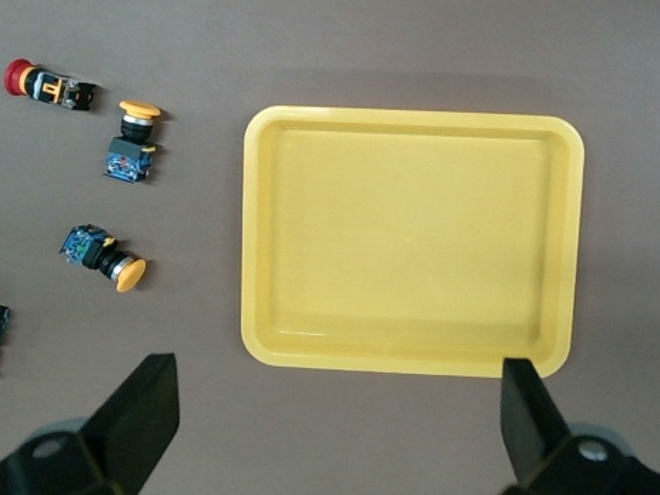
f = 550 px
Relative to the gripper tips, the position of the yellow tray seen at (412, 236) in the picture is higher.
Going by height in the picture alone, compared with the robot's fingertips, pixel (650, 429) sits lower.
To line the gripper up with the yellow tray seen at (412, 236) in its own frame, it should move 46 millimetres to the right and 56 millimetres down.
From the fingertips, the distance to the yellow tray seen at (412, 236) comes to 413 millimetres.
